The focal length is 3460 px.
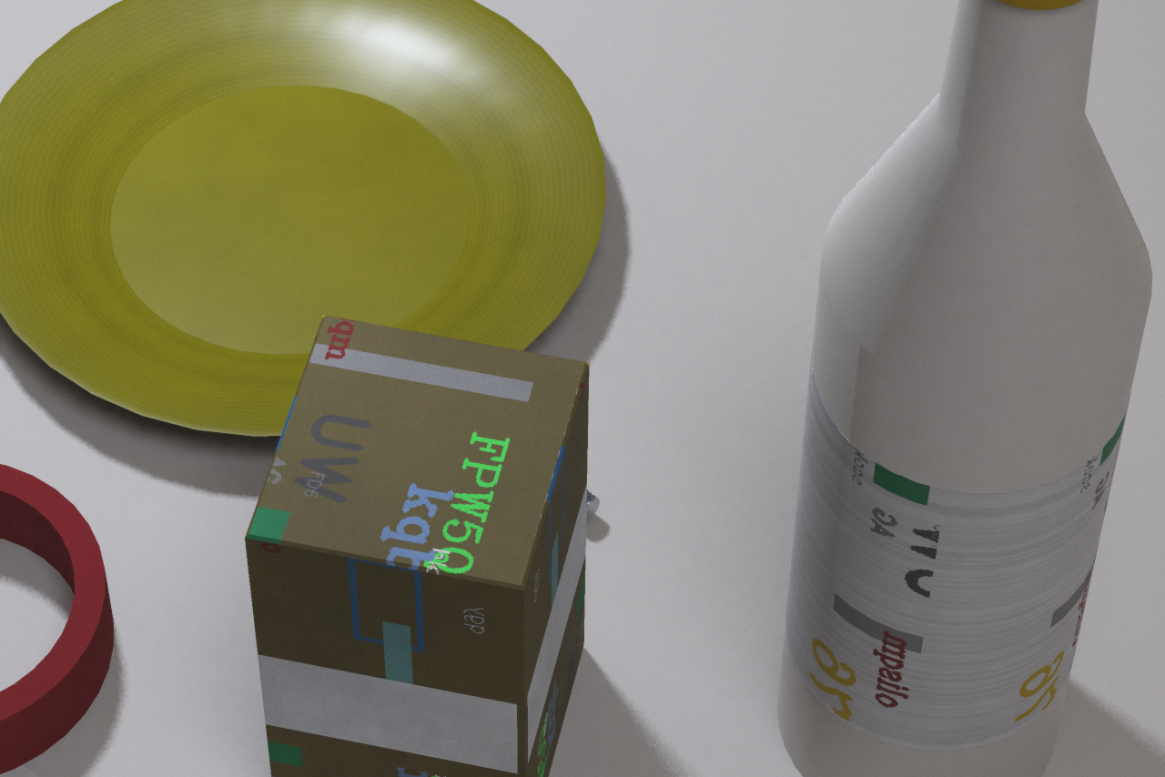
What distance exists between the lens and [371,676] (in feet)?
2.807

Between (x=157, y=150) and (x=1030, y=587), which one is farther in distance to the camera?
(x=157, y=150)

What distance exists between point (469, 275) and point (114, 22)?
14.7cm

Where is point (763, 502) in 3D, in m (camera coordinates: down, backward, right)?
(0.032, -0.984, 0.051)

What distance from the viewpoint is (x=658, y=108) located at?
1079 mm

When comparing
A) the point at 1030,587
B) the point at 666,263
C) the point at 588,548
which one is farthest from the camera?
the point at 666,263

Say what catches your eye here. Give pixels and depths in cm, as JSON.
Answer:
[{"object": "plate", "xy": [285, 194], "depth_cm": 105.0}]

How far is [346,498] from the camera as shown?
2.716ft

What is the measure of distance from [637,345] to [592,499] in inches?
2.63

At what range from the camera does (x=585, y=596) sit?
963mm

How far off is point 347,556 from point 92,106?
29.0 cm

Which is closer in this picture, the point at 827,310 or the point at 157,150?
the point at 827,310

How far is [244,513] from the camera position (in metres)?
0.980

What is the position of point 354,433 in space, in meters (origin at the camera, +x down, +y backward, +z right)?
(0.011, -0.840, -0.055)

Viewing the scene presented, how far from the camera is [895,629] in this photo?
84.7 centimetres

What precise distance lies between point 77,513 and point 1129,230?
319 mm

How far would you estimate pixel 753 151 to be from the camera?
42.07 inches

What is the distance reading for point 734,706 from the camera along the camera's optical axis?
941 millimetres
